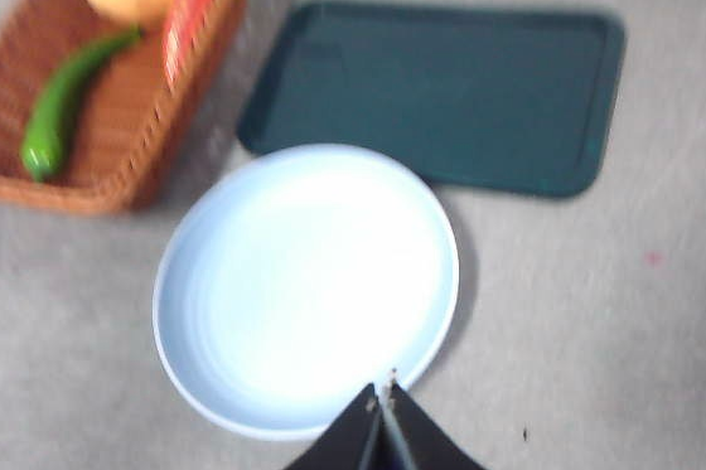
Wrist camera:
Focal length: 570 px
Question: Would taping a card over the right half of the image leave the pepper at pixel x=51, y=126 mostly uncovered?
Answer: yes

Question: Suppose someone nudged the pepper at pixel x=51, y=126 closer to the gripper. In the camera's view, would it shift left or right?
Answer: right

